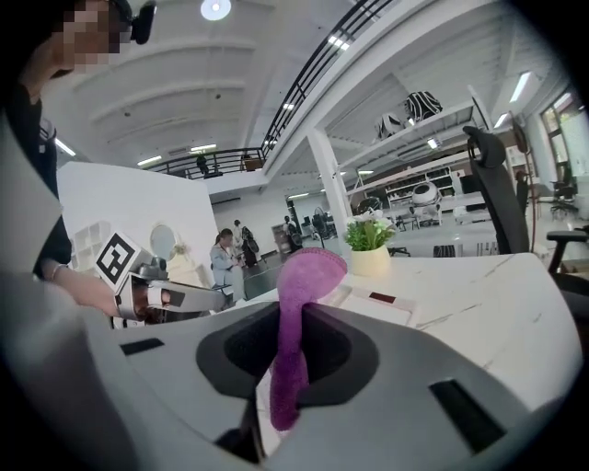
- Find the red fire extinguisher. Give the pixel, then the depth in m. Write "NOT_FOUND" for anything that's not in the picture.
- NOT_FOUND
- How far away does the spot at <174, 298> sit from the point where this was shot?
- 0.13 m
- Where in the image can you see the purple cloth? Write "NOT_FOUND" for anything that's not in the picture.
- <308, 269>
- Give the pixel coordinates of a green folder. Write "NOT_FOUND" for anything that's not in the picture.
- NOT_FOUND
